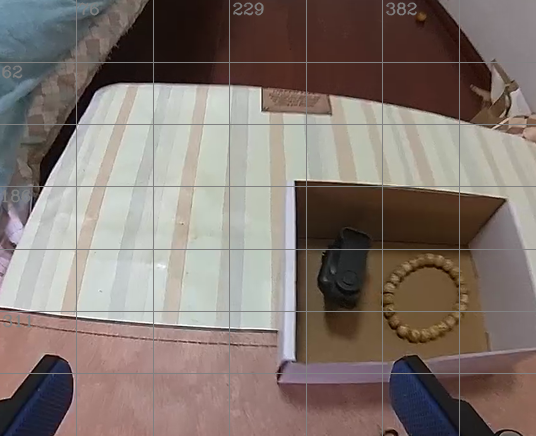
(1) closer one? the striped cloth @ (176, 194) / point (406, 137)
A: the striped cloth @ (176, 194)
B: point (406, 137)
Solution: A
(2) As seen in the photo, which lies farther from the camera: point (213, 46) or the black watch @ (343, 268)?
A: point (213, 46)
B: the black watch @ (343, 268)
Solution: A
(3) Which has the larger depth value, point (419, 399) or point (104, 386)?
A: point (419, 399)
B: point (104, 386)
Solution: B
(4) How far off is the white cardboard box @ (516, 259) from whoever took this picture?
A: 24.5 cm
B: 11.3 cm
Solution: A
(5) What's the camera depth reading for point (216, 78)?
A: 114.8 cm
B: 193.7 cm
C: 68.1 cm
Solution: A
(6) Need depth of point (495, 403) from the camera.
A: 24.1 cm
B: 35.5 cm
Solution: A
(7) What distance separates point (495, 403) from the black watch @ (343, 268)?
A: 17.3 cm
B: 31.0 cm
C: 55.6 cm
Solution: A
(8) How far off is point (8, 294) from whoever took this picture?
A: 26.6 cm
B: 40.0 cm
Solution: A
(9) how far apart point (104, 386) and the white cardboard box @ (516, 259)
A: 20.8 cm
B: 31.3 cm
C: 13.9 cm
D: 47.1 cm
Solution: B
